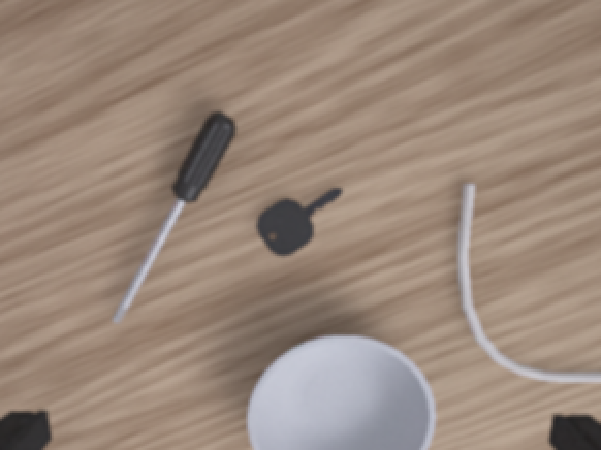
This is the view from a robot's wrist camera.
### What is the direct line distance between the key at (292, 223) and the spot at (139, 17)?
A) 7.1 cm
B) 12.0 cm
B

### Find the depth of the screwdriver at (186, 190).
A) 25.7 cm
B) 6.1 cm
C) 12.6 cm
D) 52.6 cm
A

### How much is the distance from the spot at (96, 254) to the screwdriver at (186, 190)?
A) 4.4 cm
B) 3.0 cm
C) 6.6 cm
C

### Find the distance between the bowl at (341, 418) and the camera.
A) 29.1 cm
B) 53.0 cm
A

### Say the depth of the key at (292, 223).
A) 27.2 cm
B) 73.5 cm
C) 44.7 cm
A

